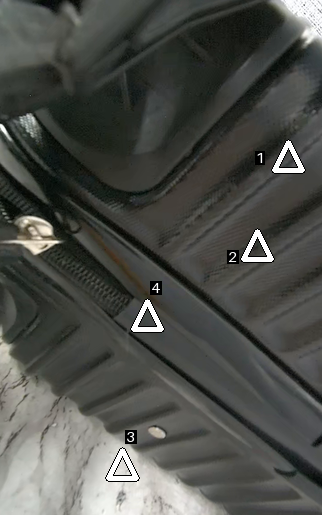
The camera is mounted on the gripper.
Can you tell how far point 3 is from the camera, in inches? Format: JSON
{"value_in": 7.8}
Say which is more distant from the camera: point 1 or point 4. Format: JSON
{"value": "point 4"}
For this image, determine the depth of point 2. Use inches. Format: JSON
{"value_in": 3.9}
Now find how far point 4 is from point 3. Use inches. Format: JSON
{"value_in": 5.3}
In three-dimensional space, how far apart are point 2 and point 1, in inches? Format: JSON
{"value_in": 1.2}
